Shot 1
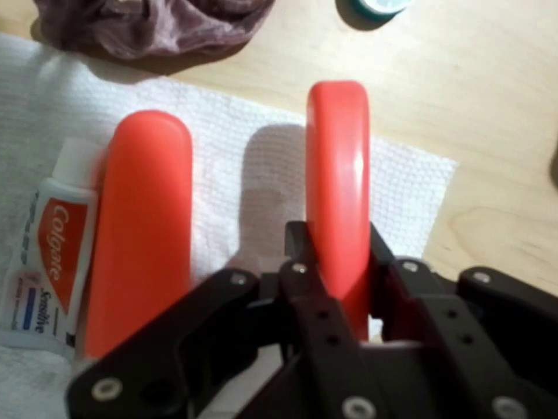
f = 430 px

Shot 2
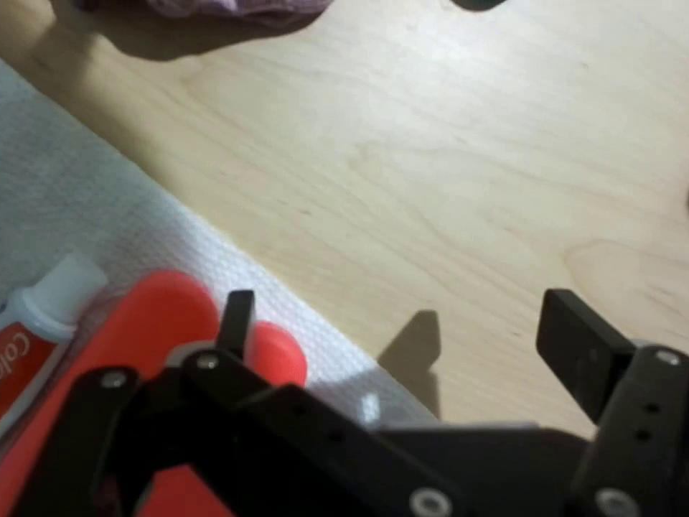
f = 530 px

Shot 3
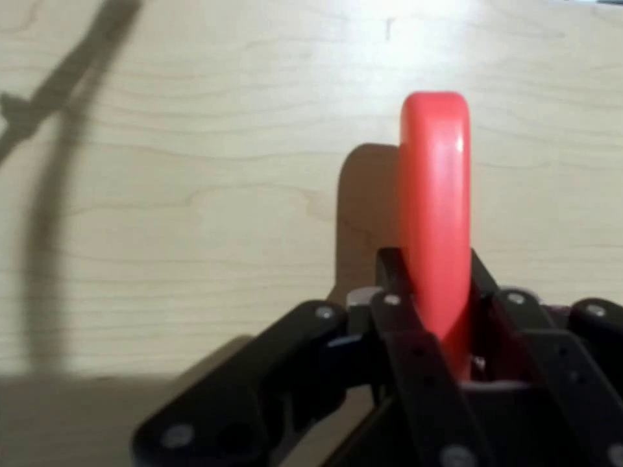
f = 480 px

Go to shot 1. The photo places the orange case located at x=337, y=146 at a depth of 14.3 cm.
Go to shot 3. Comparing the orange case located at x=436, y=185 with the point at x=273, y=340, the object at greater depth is the orange case located at x=436, y=185.
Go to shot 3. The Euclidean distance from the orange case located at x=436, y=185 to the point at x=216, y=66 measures 9.9 cm.
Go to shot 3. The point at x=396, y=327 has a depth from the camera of 11.3 cm.
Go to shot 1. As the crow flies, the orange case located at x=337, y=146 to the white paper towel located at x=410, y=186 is 9.2 cm.
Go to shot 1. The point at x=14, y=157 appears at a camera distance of 19.2 cm.
